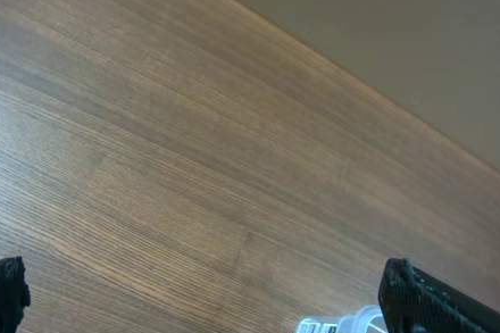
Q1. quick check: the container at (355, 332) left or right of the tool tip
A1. Right

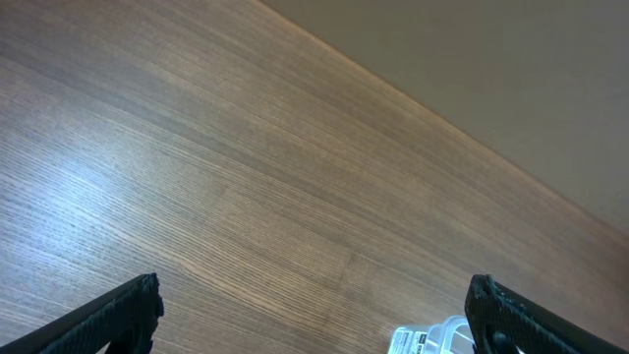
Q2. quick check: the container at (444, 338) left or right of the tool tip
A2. Right

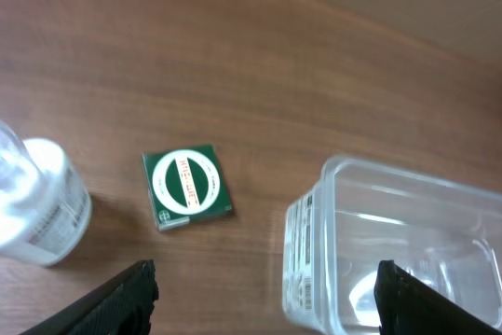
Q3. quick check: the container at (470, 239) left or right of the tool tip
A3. Right

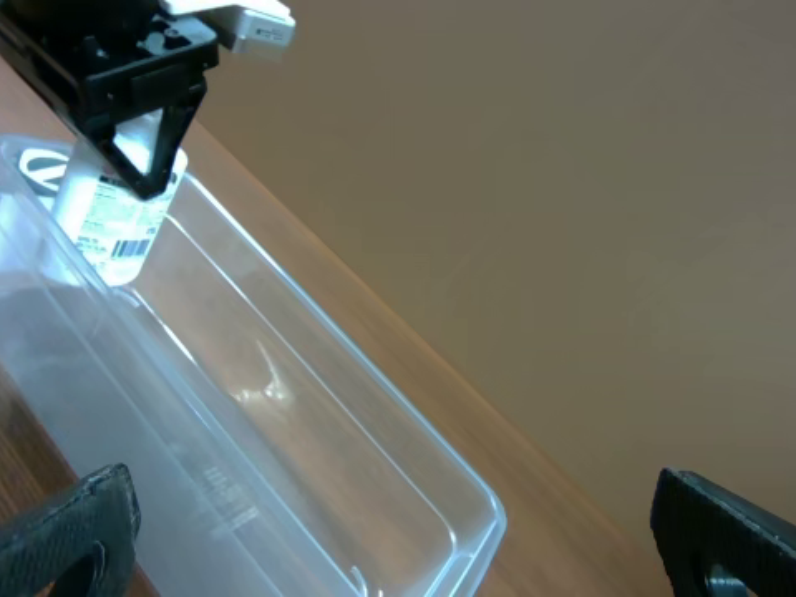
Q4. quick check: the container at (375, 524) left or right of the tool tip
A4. Left

